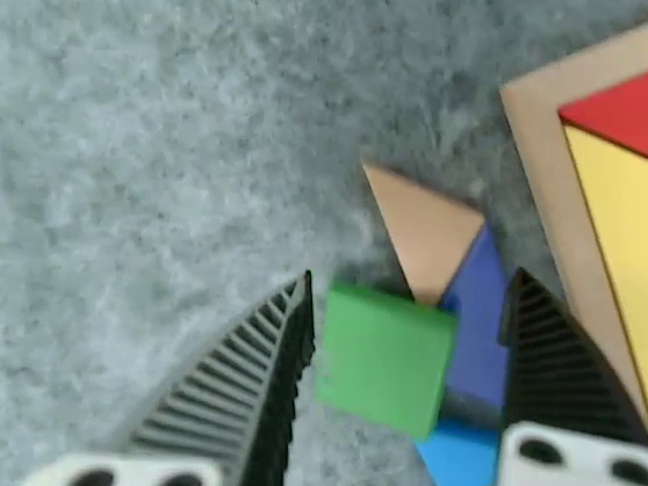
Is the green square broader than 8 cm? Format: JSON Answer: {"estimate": false}
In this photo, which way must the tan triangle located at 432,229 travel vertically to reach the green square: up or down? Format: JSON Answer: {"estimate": "down"}
